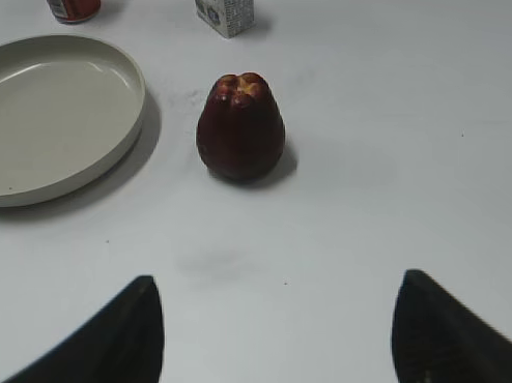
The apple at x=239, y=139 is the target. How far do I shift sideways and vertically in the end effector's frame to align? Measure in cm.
It's 2.5 cm left and 3.5 cm down.
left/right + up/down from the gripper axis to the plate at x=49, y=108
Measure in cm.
It's 20.7 cm left and 3.8 cm down.
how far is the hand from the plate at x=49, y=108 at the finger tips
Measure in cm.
The gap is 43.2 cm.
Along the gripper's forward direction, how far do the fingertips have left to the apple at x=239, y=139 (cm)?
Around 26.3 cm to go.
